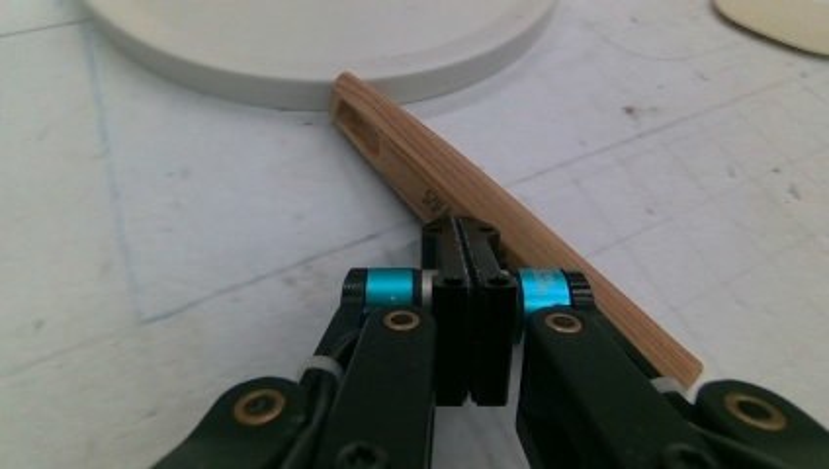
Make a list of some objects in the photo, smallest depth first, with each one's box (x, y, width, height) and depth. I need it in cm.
1. wooden handle: [330, 74, 372, 313]; 11.7 cm
2. white round plate: [84, 0, 471, 109]; 13.8 cm

